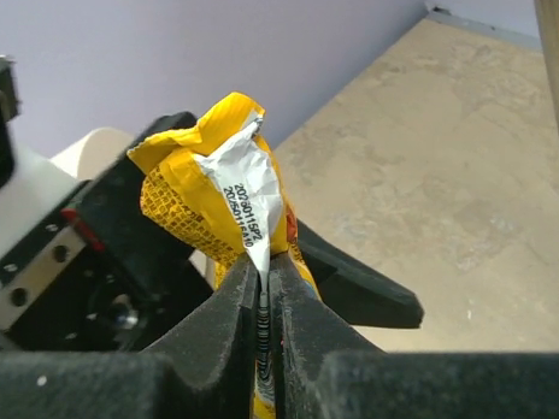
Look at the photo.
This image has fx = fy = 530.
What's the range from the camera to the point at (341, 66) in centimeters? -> 86.4 centimetres
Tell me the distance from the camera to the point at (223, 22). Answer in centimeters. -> 73.8 centimetres
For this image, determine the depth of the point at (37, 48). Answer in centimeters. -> 64.2 centimetres
